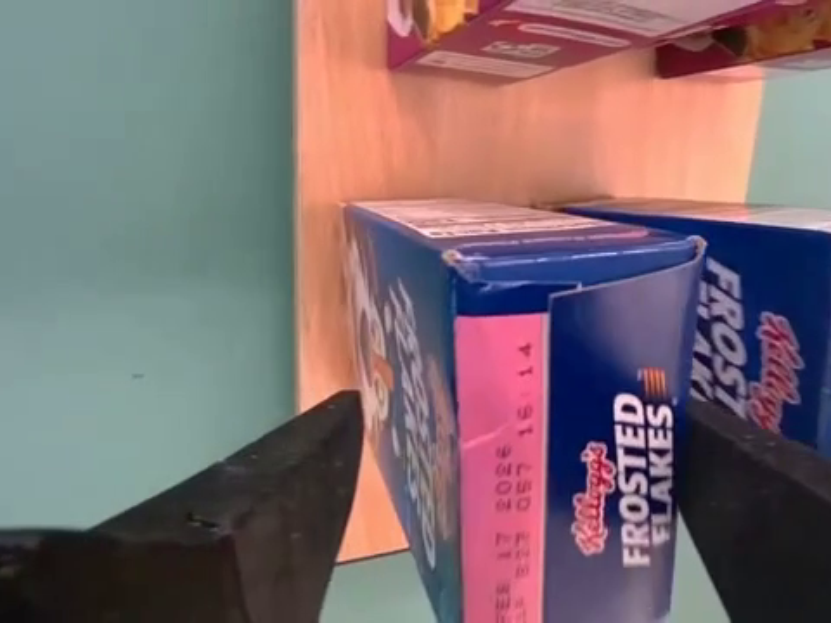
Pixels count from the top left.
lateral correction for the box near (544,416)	Right 2 millimeters
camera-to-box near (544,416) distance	80 millimeters
